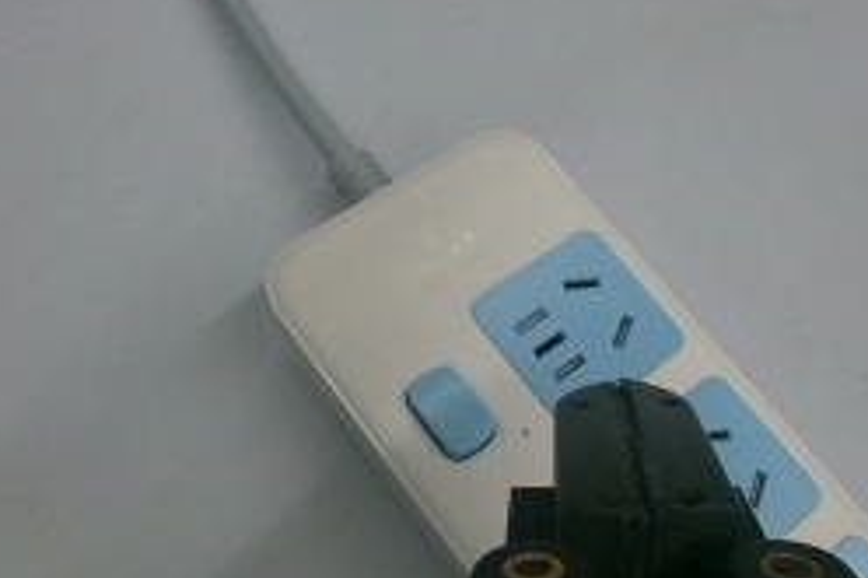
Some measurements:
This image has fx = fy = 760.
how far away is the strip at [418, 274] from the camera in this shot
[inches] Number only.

6.3

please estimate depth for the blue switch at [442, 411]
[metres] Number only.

0.150

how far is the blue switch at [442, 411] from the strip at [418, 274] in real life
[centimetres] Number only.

3.1

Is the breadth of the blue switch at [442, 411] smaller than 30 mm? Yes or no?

yes

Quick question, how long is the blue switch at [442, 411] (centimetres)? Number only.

1.8

